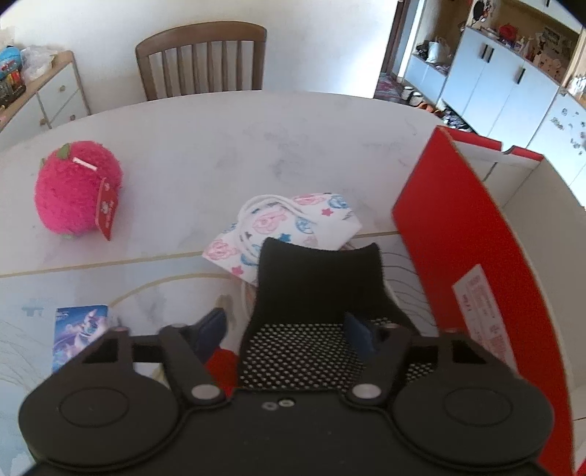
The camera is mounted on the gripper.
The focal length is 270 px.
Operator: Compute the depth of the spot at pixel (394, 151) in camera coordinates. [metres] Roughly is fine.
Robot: Somewhere near 0.32m.
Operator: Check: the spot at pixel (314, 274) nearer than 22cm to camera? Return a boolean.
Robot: true
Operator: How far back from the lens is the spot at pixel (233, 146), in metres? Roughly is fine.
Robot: Looks like 0.29m.
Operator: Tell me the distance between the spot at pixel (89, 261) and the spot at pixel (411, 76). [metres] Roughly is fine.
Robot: That's roughly 3.00m.
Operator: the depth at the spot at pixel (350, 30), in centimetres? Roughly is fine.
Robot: Maybe 80cm.
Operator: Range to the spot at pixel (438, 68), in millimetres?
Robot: The depth is 1801mm.
